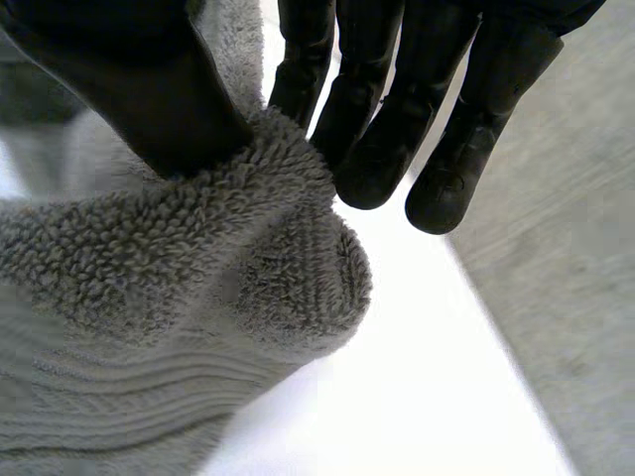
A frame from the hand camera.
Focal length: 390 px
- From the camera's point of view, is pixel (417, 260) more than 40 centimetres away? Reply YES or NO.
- YES
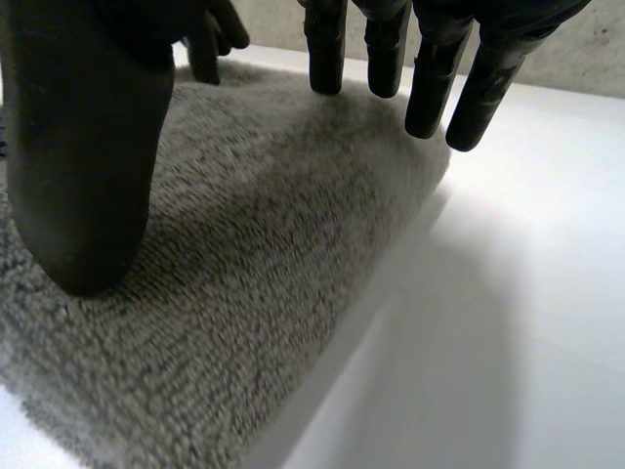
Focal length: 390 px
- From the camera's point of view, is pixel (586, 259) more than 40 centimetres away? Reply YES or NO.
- NO
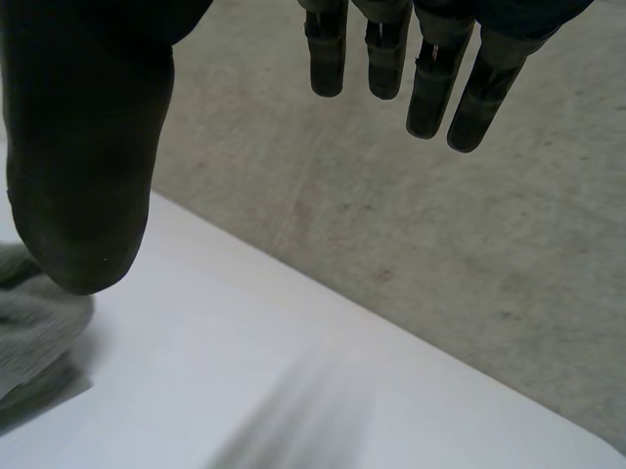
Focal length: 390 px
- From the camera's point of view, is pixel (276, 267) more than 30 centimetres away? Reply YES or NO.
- YES
